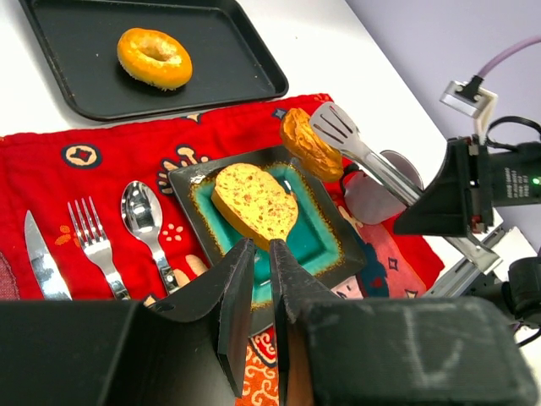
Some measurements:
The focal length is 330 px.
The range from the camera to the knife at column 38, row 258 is 0.297 metres.
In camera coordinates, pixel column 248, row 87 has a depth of 0.542 metres.
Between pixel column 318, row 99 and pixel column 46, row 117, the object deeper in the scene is pixel column 318, row 99.
